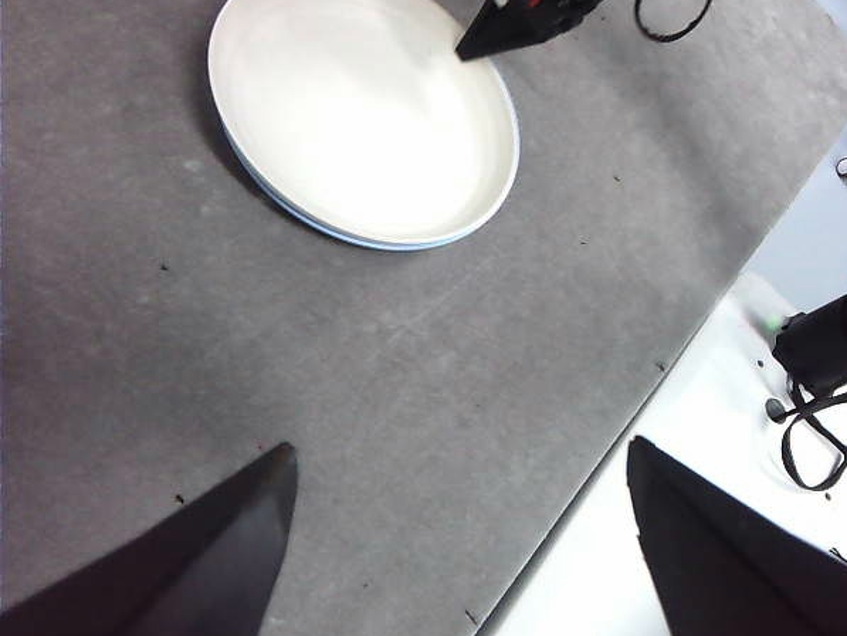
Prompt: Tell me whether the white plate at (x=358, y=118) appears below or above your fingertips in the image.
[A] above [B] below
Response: A

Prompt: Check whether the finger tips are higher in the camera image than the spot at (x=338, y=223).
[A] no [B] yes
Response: A

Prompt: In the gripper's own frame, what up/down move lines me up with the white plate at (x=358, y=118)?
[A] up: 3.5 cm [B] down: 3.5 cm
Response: A

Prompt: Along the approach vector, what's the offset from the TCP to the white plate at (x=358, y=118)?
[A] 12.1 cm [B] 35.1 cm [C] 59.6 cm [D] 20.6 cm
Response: B

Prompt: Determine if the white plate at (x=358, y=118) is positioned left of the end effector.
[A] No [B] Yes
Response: B

